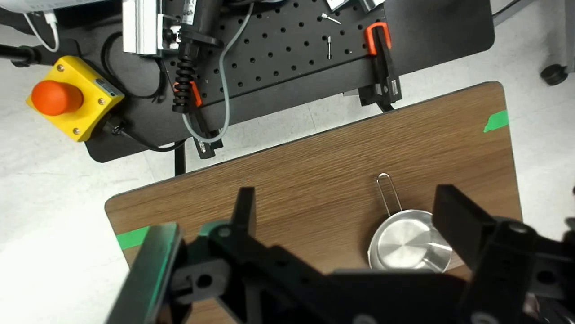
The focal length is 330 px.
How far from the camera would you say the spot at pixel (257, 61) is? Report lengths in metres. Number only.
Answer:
0.44
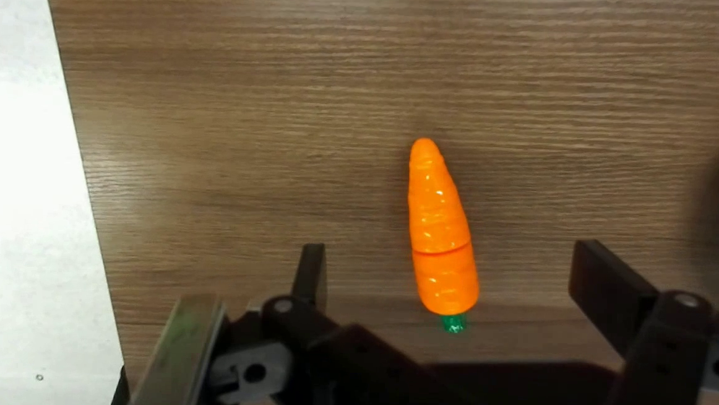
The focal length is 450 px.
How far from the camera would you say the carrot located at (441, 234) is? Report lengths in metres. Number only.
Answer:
0.24
